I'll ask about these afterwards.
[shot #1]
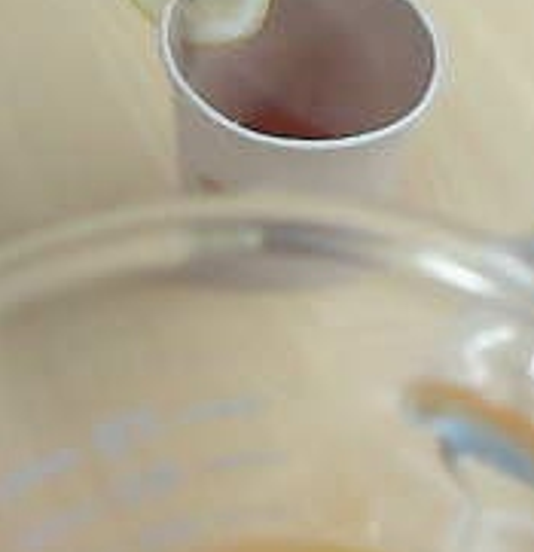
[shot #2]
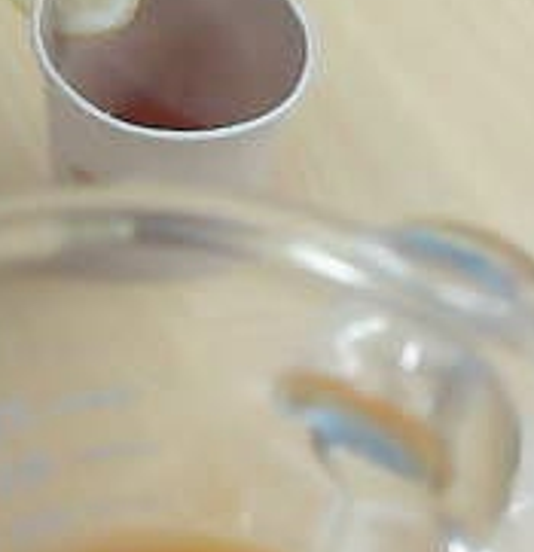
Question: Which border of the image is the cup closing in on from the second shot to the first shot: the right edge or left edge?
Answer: right edge

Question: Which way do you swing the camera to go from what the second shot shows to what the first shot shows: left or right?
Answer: left

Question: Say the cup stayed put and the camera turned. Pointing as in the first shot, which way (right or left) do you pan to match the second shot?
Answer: right

